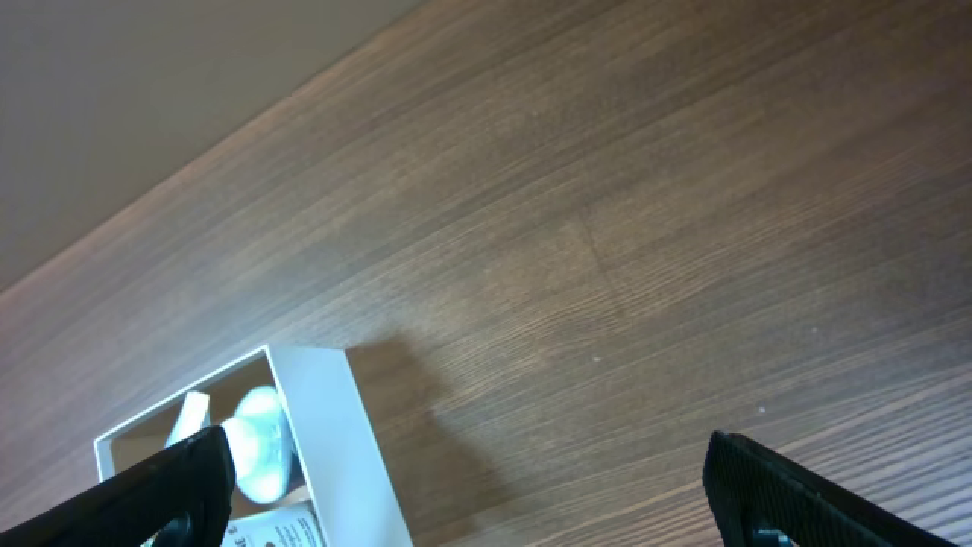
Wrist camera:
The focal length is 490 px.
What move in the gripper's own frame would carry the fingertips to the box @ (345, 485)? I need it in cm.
10.2 to the left, 22.4 down, 19.3 forward
